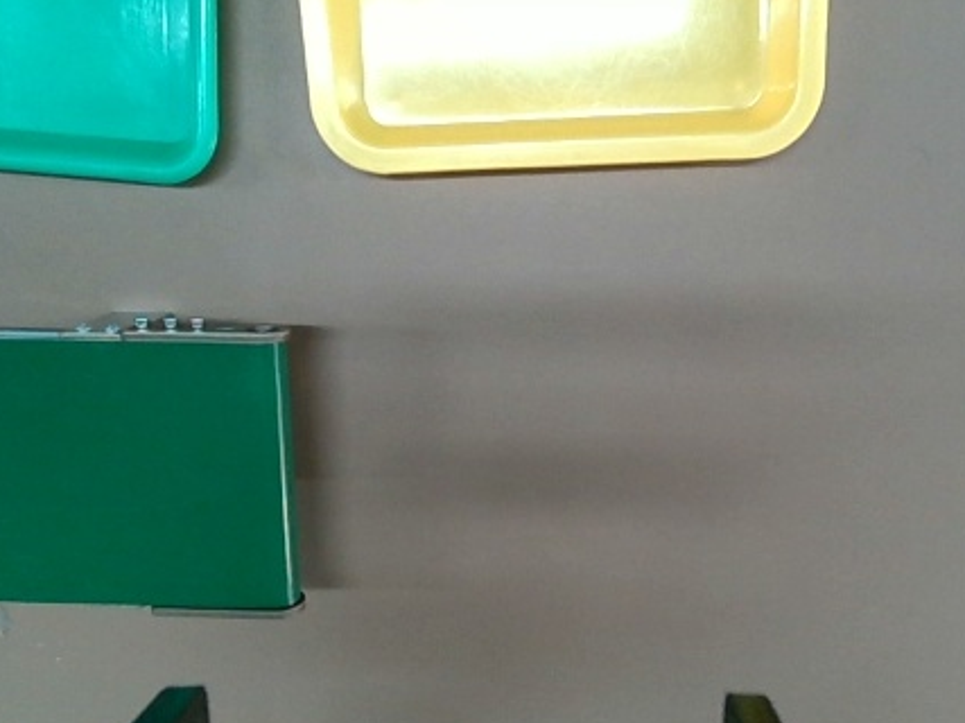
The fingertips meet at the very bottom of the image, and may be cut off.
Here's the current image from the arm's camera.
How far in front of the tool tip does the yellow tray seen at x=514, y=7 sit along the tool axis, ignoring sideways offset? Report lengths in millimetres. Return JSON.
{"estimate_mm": 326}
